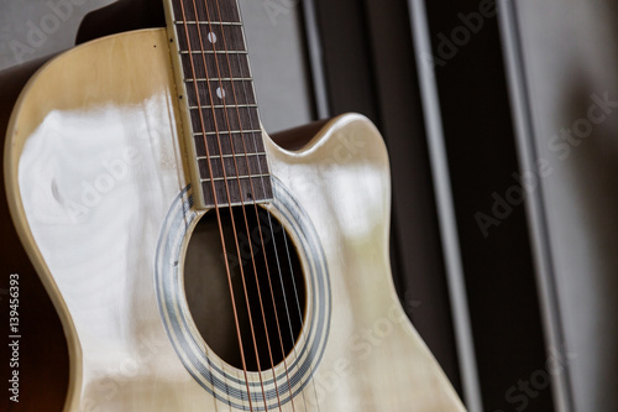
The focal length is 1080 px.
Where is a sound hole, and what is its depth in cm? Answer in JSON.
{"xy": [218, 287], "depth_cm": 63.5}
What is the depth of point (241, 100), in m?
0.621
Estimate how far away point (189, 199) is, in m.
0.580
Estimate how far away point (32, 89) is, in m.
0.533
